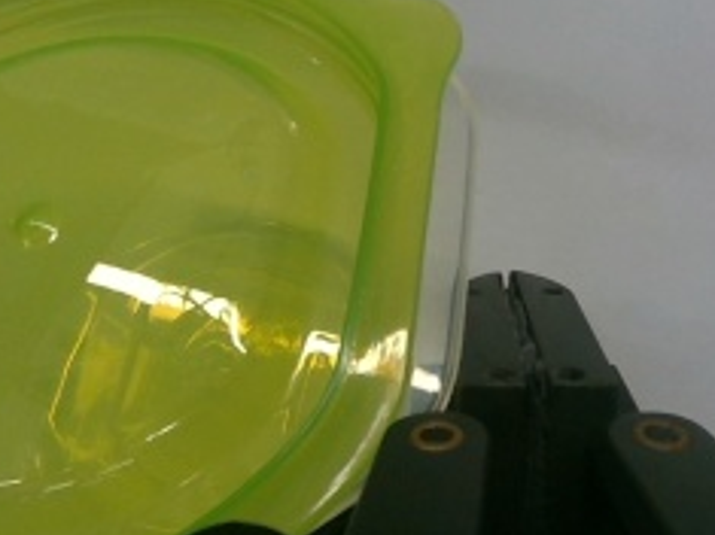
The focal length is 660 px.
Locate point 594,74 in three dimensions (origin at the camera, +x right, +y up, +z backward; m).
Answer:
(0.061, 0.050, -0.164)

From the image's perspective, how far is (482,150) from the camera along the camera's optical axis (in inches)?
6.30

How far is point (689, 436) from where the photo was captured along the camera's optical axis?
0.07 meters

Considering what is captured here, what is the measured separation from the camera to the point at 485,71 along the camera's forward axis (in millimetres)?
171

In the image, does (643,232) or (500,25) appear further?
(500,25)

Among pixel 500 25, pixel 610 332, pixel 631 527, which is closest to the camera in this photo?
pixel 631 527

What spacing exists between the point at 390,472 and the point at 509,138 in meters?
0.11

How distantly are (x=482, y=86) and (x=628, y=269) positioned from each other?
62 millimetres

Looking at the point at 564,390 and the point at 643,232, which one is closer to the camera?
the point at 564,390

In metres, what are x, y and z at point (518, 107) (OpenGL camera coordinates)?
(0.041, 0.040, -0.164)

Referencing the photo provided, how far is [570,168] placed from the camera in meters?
0.15

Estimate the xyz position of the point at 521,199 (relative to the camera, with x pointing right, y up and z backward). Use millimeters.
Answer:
(39, 16, -152)

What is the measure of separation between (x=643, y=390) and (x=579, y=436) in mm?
63

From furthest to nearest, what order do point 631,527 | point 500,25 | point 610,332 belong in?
1. point 500,25
2. point 610,332
3. point 631,527

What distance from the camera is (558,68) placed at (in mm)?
167

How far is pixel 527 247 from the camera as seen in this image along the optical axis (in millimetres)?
147

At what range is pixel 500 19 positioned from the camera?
0.18 metres

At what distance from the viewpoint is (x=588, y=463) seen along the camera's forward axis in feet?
0.24

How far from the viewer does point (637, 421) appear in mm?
69

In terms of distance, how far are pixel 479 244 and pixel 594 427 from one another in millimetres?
80

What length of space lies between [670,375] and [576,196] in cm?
4.7
